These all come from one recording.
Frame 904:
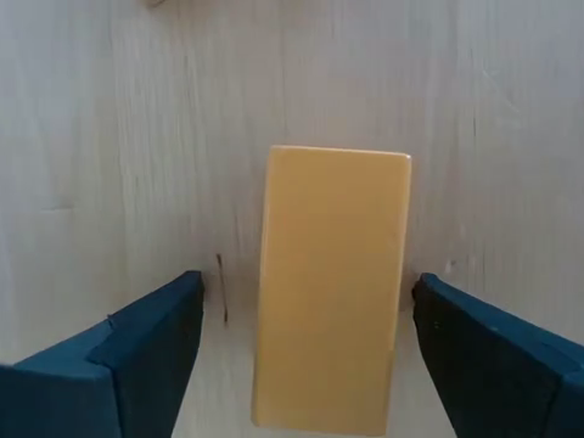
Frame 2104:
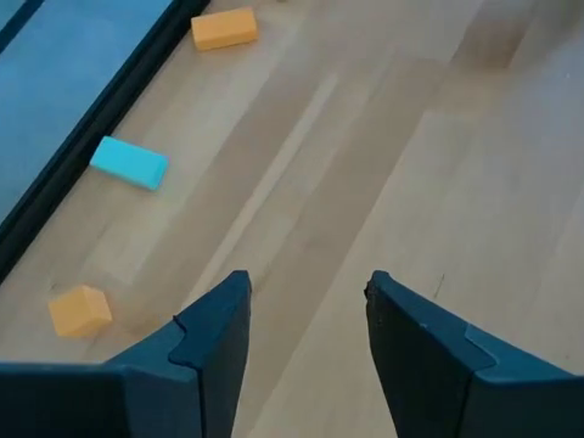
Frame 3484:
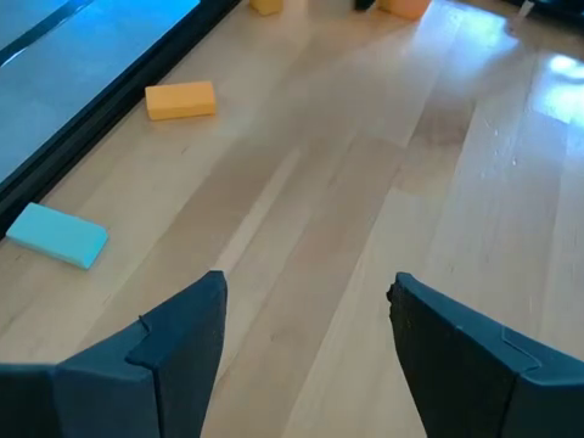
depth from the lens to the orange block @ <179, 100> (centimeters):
35.4
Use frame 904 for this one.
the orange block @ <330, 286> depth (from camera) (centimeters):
8.4
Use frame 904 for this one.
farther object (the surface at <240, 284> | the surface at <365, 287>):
surface at <240, 284>
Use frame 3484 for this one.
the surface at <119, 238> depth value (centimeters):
28.9
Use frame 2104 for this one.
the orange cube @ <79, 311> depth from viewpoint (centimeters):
28.2
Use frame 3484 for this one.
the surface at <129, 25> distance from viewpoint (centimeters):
171.5
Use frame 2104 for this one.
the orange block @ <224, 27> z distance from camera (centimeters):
37.7
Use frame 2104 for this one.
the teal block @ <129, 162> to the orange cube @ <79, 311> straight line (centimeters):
13.0
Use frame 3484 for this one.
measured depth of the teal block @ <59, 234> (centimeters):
27.2
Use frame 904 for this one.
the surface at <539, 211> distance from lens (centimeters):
11.2
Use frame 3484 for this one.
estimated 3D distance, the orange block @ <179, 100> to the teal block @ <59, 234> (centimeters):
15.8
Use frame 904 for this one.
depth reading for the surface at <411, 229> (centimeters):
11.1
